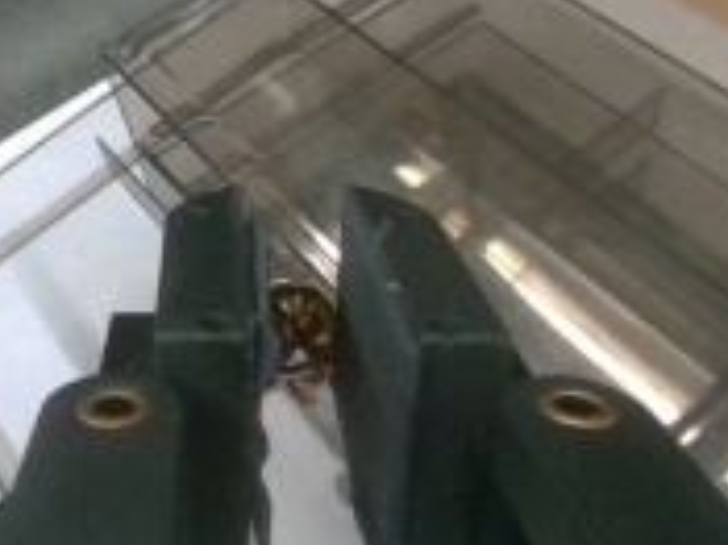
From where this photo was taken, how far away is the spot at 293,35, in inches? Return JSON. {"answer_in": 9.5}
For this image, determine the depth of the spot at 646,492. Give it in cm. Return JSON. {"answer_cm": 6.7}
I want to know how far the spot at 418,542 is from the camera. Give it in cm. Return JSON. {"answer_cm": 8.4}
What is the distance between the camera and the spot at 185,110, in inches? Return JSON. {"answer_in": 9.1}
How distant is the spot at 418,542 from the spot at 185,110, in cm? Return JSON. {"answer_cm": 16.9}
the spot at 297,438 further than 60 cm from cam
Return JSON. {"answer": false}
